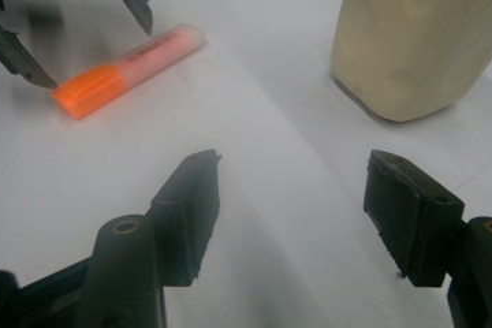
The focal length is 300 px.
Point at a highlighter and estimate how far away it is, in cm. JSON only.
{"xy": [90, 89], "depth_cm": 19.3}
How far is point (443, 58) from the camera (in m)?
0.156
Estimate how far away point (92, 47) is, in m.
0.241
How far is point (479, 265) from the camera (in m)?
0.061
